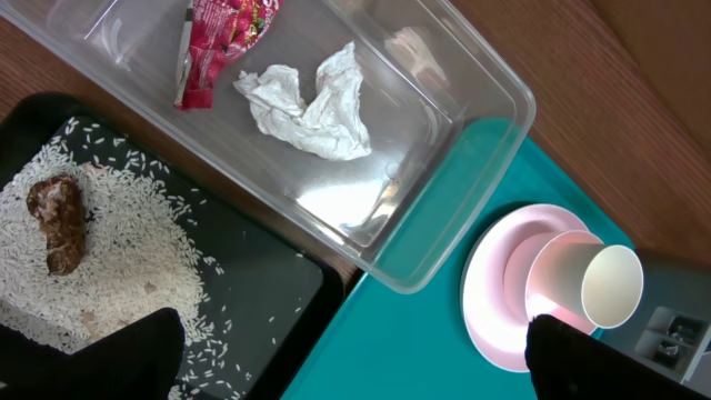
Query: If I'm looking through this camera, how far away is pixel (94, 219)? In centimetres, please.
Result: The depth is 28.1 cm.
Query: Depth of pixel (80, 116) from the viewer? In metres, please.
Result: Approximately 0.275 m.
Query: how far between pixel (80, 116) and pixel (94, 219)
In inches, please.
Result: roughly 3.2 in
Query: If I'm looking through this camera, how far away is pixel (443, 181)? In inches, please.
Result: The camera is 13.5 in from pixel (443, 181).
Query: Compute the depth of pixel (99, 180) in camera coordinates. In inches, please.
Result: 11.1 in or so.
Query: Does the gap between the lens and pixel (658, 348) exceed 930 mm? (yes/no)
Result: No
